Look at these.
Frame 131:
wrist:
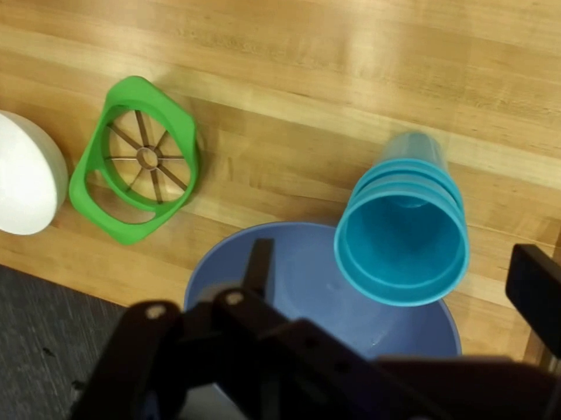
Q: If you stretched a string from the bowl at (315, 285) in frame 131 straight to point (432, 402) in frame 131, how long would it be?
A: About 393mm.
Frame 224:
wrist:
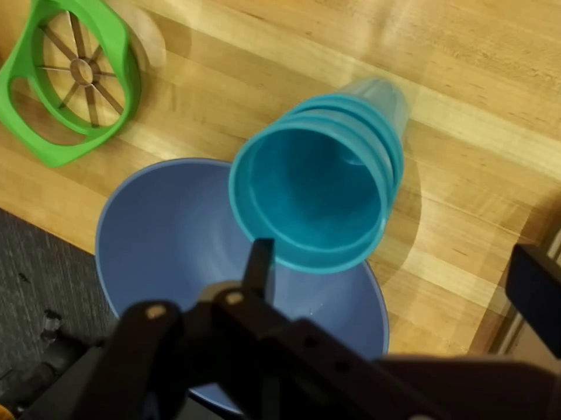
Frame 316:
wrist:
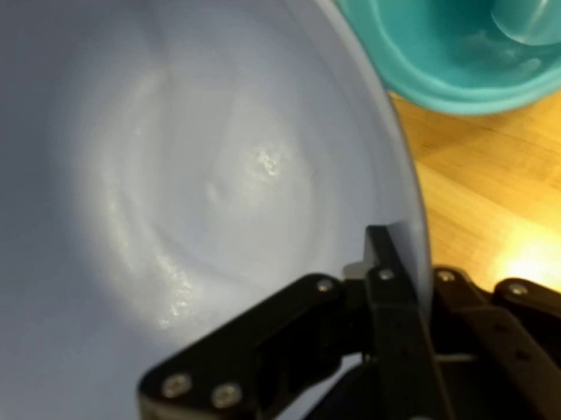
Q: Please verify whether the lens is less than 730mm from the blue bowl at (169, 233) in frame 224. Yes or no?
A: Yes.
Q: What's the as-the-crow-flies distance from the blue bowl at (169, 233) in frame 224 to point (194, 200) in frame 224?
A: About 41mm.
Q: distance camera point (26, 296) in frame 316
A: About 246mm.
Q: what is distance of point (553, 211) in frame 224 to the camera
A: About 319mm.
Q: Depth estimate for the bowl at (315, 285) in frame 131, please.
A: About 467mm.
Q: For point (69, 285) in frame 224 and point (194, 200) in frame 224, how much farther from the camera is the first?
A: About 1962mm.
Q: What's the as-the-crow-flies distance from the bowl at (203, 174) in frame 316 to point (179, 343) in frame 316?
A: About 102mm.
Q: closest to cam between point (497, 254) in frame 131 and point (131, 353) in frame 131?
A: Point (131, 353) in frame 131.
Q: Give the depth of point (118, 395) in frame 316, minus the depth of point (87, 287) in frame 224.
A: -2073mm.
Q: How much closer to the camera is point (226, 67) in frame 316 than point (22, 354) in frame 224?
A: 2642mm.
